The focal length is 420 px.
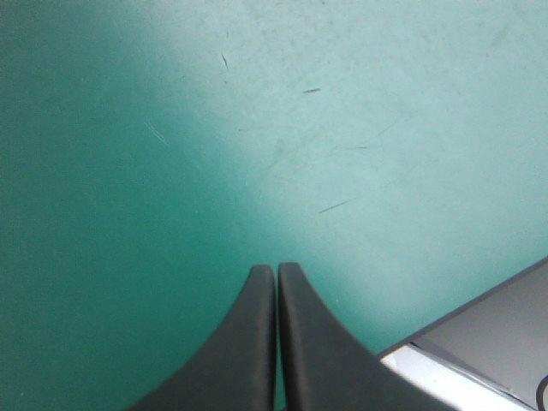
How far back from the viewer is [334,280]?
0.659ft

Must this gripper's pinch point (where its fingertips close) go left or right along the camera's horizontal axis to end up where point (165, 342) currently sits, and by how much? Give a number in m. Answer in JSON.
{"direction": "left", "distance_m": 0.052}

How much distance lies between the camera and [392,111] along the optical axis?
0.214 m

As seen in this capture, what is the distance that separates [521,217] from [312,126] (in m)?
0.107

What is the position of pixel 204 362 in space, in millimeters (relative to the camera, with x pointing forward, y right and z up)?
(72, -11, -30)

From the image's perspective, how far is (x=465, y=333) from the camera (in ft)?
0.634

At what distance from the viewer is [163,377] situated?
20.2cm

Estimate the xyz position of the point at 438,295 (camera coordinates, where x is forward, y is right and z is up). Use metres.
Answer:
(0.194, 0.076, -0.051)

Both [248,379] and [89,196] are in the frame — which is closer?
[248,379]

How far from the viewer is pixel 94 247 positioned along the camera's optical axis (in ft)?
0.712

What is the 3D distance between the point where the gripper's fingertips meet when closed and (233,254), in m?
0.091

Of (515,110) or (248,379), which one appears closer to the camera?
(248,379)

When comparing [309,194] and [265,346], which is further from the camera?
[309,194]

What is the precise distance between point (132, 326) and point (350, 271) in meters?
0.109

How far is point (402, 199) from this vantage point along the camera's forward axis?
0.672 feet

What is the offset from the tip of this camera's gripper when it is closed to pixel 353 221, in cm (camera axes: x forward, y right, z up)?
(8.5, 3.8, 1.4)

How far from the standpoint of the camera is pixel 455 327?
7.65 inches

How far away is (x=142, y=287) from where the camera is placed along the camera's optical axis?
210 mm

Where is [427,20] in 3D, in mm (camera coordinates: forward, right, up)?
(222, 82, 86)

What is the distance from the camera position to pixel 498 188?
0.659 feet

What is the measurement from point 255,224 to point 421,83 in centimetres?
11.0

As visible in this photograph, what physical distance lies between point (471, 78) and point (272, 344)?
181mm

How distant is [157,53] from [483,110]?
0.173 m

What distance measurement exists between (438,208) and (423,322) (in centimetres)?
5.3

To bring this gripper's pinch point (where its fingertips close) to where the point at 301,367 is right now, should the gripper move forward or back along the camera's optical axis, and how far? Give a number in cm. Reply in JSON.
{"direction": "back", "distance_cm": 5.0}
